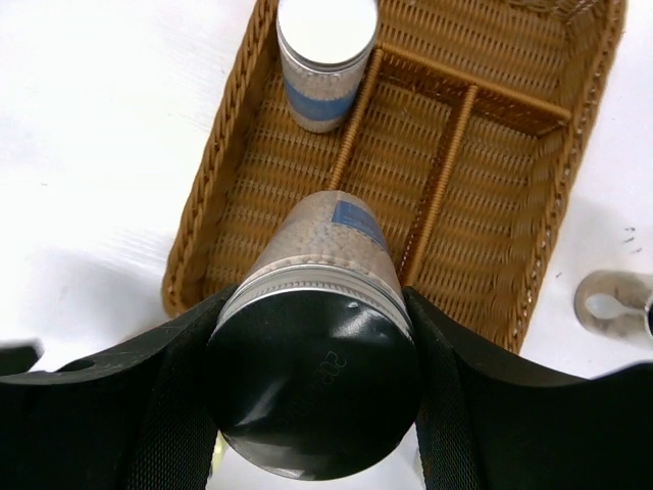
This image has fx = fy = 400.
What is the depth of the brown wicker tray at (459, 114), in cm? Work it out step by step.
True span ≈ 29.9 cm
Opposite edges: (209, 137), (574, 176)
Span in pixels = √((574 - 209)² + (176 - 137)²) = 367 px
Depth = focal length · true span / span in pixels = 400 · 29.9 / 367 = 32.6 cm
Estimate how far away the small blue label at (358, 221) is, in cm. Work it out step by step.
True span ≈ 2.6 cm
Opposite edges: (334, 209), (382, 233)
Span in pixels = √((382 - 334)² + (233 - 209)²) = 54 px
Depth = focal length · true span / span in pixels = 400 · 2.6 / 54 = 19.3 cm
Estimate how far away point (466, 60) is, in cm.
37.9
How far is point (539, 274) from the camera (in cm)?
33.0
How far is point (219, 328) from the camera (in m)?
0.101
